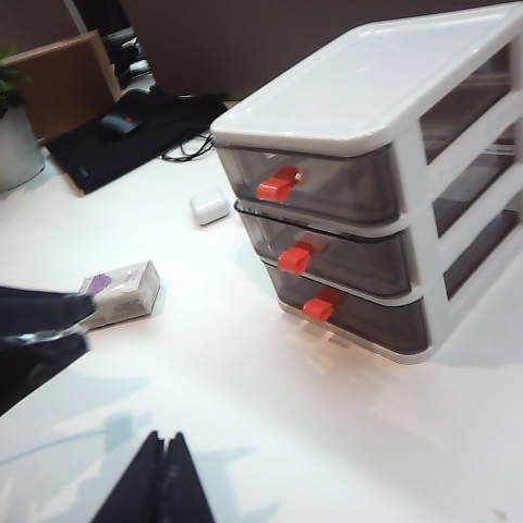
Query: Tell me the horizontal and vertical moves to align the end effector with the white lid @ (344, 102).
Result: 3.0 inches to the right, 0.5 inches up.
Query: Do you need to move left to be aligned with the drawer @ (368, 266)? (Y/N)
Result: N.
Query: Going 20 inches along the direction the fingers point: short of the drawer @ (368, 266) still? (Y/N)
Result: N.
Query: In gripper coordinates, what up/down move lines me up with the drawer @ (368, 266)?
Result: 2.9 inches down.
